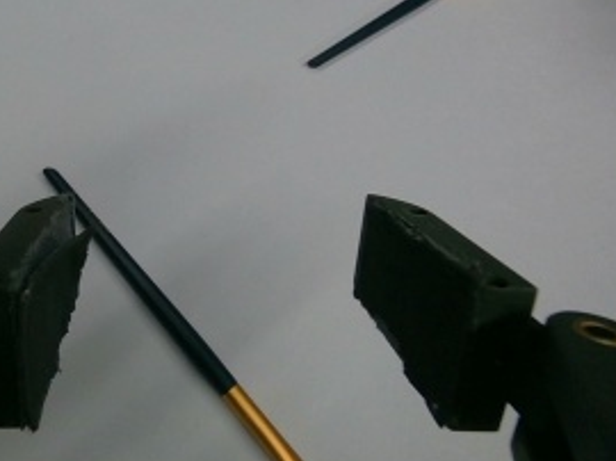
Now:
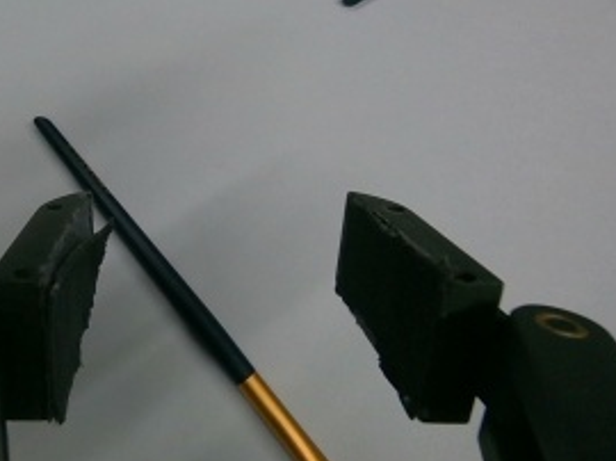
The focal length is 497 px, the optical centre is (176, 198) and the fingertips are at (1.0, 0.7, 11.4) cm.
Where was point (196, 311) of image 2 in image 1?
[181, 328]
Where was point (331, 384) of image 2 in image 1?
[309, 394]
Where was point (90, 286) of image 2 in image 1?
[71, 290]
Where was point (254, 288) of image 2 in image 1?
[236, 308]
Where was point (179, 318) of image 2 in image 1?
[167, 336]
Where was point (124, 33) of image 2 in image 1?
[119, 94]
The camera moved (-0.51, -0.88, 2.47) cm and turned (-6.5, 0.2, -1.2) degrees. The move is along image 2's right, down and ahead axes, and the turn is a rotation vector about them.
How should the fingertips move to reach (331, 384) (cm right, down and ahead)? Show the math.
Match in image 1: (309, 394)
Lens distortion: small
Without the rotation = (309, 394) rotated by (6.5, -0.2, 1.2) degrees = (299, 334)
Parallax in y = 334 - 384 = -50 px
Pixels from centre = 334 - 198 = 136 px
Depth = (focal length * move down - pixels from centre * move ahead) / parallax = (497 * (-0.88) - 136 * 2.47) / (-50) = (-437.36 - 335.92) / (-50) = -773.28 / (-50) = 15.5 cm
Right of the camera = (x - centre x) * depth / focal length = (331 - 176) * 15.5 / 497 = 4.8 cm
Down from the camera = (y - centre y) * depth / focal length = (384 - 198) * 15.5 / 497 = 5.8 cm
From the fingertips = (right, down, depth) - fingertips = (4.8, 5.8, 15.5) - (1.0, 0.7, 11.4) = (3.8, 5.1, 4.1) cm
Is that point where the fingertips would close? no
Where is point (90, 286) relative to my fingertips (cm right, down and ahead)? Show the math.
Match in image 1: (71, 290)
Lens distortion: small
Without the rotation = (71, 290) rotated by (6.5, -0.2, 1.2) degrees = (69, 230)
Parallax in y = 230 - 286 = -56 px
Pixels from centre = 230 - 198 = 32 px
Depth = (focal length * move down - pixels from centre * move ahead) / parallax = (497 * (-0.88) - 32 * 2.47) / (-56) = (-437.36 - 79.04) / (-56) = -516.4 / (-56) = 9.2 cm
Right of the camera = (x - centre x) * depth / focal length = (90 - 176) * 9.2 / 497 = -1.6 cm
Down from the camera = (y - centre y) * depth / focal length = (286 - 198) * 9.2 / 497 = 1.6 cm
From the fingertips = (right, down, depth) - fingertips = (-1.6, 1.6, 9.2) - (1.0, 0.7, 11.4) = (-2.6, 0.9, -2.2) cm
Is that point where the fingertips would close? maybe
